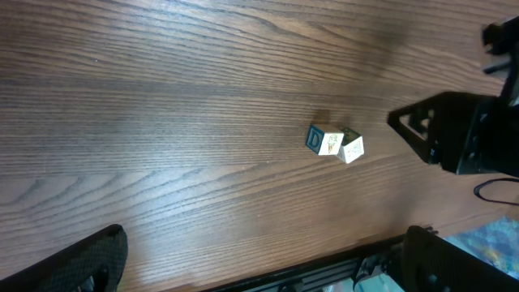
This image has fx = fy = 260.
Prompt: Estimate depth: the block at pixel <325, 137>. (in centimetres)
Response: Maybe 30.6 centimetres.

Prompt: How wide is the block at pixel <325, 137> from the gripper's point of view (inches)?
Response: Something like 1.6 inches.

